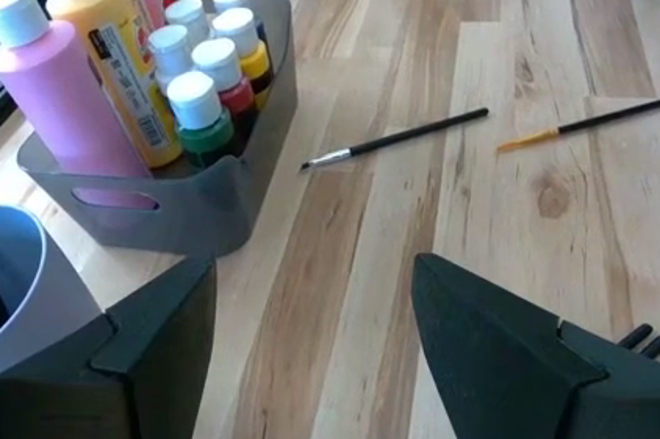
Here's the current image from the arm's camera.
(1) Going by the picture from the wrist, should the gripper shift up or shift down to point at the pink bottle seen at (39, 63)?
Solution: up
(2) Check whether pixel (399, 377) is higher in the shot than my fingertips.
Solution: no
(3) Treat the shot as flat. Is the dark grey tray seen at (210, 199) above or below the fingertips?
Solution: above
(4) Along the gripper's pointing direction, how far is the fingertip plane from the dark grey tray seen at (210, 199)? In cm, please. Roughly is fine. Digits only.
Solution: 17
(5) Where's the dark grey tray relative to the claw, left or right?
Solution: left
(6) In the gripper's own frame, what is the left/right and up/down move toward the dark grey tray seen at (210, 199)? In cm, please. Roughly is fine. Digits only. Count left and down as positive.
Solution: +4, +4
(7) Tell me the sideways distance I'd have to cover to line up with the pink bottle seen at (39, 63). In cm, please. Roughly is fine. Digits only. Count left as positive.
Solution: +13
